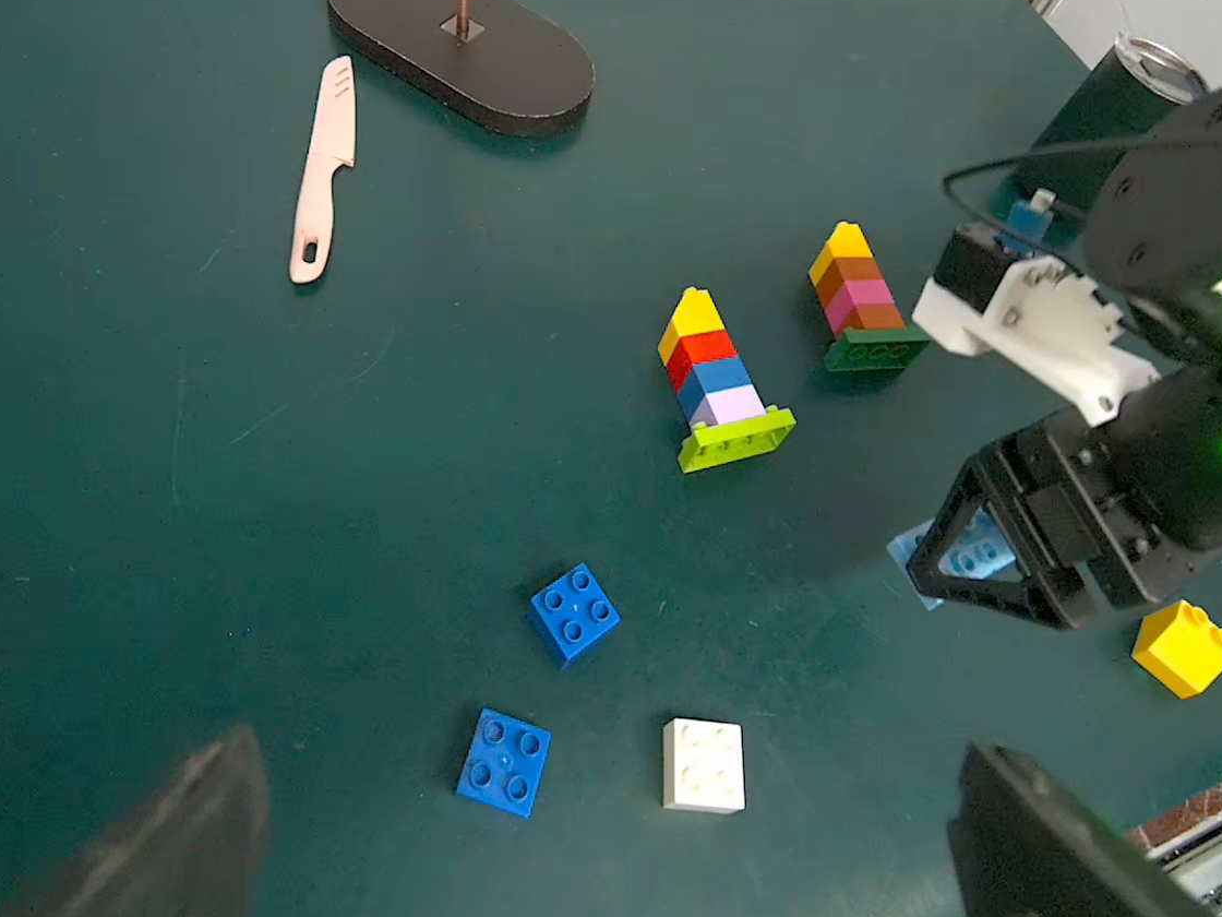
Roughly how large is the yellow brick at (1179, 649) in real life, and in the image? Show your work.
Real size ≈ 4.2 cm
Opposite edges: (1156, 678), (1208, 616)
Size in the image = √((1208 − 1156)² + (678 − 616)²) = 81 px
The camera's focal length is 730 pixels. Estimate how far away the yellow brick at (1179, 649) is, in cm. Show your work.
Depth = focal length × real size / size in the image = 730 × 4.2 / 81 = 37.9 cm
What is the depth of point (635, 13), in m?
0.646
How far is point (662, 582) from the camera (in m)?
0.380
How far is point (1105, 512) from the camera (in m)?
0.261
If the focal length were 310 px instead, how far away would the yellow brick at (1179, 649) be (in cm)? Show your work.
Depth = focal length × real size / size in the image = 310 × 4.2 / 81 = 16.1 cm
